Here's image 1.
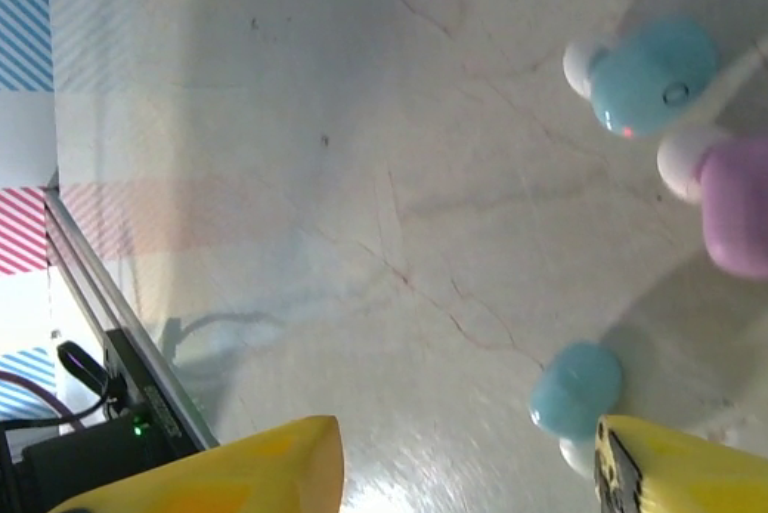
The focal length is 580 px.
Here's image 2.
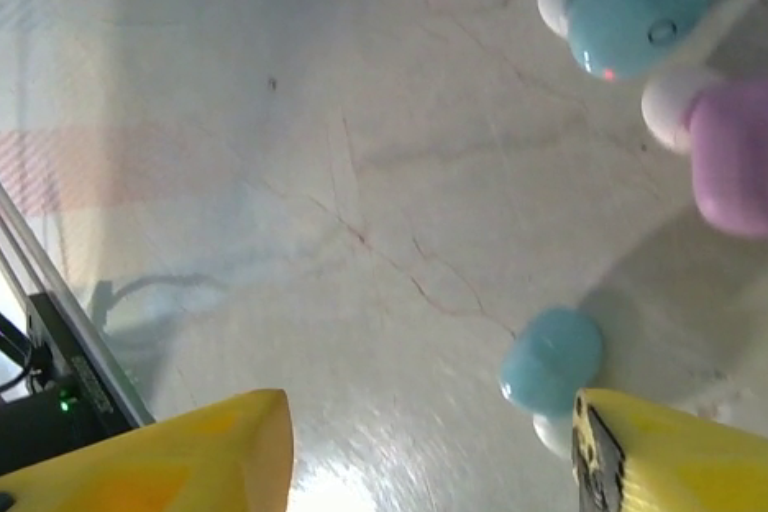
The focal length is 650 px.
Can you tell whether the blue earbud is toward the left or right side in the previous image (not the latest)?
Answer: right
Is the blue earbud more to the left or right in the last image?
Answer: right
